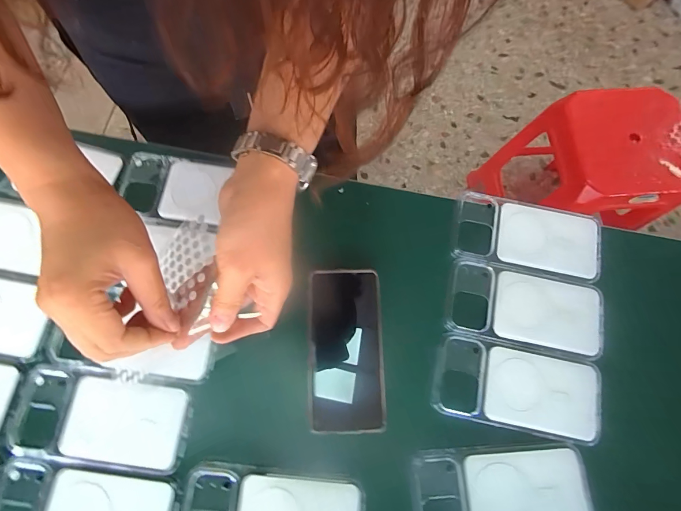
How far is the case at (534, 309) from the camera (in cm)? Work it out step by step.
Opposite edges: (450, 293), (603, 325)
Physical size ~ 16.6 cm
Size in pixels = sqrt((603 - 450)**2 + (325 - 293)**2) = 156 px
Focal length ~ 340 px
Depth = focal length * physical size / size in pixels = 340 * 16.6 / 156 = 36.2 cm
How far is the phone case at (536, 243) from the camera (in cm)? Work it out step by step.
Opposite edges: (454, 223), (600, 250)
Physical size ~ 16.7 cm
Size in pixels = sqrt((600 - 454)**2 + (250 - 223)**2) = 148 px
Depth = focal length * physical size / size in pixels = 340 * 16.7 / 148 = 38.4 cm
